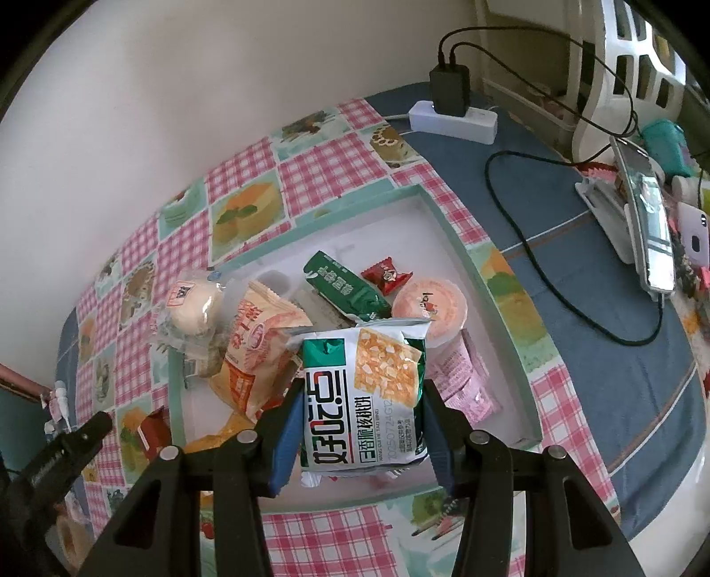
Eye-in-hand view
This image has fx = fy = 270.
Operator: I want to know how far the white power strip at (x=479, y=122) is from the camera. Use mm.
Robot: 250
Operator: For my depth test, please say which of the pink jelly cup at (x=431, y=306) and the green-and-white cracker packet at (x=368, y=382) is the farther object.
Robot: pink jelly cup
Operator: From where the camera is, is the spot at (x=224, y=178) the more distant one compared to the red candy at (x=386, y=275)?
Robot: Yes
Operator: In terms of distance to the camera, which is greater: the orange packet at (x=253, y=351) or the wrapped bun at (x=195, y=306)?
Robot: wrapped bun
